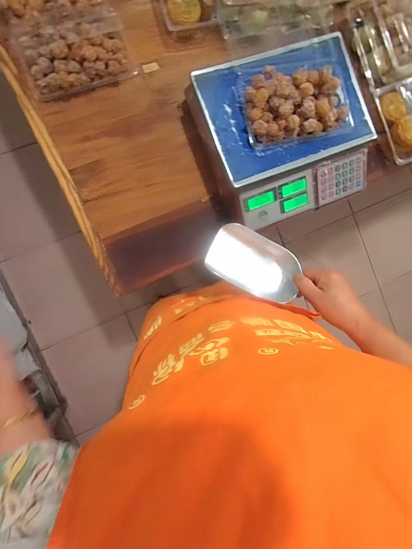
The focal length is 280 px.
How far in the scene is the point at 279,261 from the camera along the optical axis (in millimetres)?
482

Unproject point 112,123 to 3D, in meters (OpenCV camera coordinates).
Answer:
(-0.199, -0.320, 0.598)

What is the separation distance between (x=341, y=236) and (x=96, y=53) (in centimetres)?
126.2

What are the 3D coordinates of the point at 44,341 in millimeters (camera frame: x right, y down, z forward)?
(-716, 296, 1263)

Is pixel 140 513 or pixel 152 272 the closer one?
pixel 140 513

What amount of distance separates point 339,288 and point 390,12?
62.0 cm

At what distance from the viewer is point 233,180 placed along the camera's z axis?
1.748 feet

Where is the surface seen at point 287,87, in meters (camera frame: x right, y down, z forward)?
(0.142, -0.325, 0.488)

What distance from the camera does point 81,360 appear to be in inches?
48.71

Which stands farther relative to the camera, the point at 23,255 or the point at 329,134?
the point at 23,255

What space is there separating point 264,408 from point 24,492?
1.029 feet

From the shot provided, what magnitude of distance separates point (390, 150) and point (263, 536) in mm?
824

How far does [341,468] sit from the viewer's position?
130 millimetres

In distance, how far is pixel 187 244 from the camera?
65.4 centimetres

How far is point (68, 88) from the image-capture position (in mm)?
547

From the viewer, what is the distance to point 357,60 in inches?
26.20

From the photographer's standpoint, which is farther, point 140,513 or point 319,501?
point 140,513

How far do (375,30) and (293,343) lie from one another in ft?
2.508

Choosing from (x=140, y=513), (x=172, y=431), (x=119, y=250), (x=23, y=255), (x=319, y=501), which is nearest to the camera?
(x=319, y=501)

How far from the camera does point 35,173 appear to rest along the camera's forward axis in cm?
112.3

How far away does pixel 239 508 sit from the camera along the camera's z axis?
12.6 cm

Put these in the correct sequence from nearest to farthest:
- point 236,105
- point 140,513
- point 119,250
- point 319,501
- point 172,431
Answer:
point 319,501
point 140,513
point 172,431
point 236,105
point 119,250

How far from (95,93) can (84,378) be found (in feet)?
3.538
